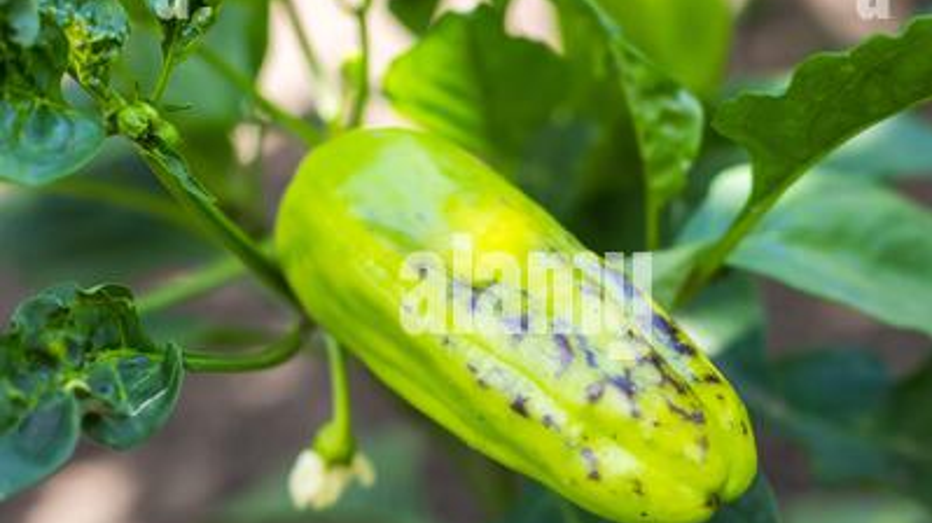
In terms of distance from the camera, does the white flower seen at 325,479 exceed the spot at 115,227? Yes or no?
No.
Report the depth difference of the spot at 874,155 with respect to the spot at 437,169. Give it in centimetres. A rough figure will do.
14 centimeters.
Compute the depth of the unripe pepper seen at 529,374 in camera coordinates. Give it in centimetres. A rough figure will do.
38 centimeters.
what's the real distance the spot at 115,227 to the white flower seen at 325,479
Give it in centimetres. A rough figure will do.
21 centimeters.
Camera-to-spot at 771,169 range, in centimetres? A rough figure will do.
41 centimeters.
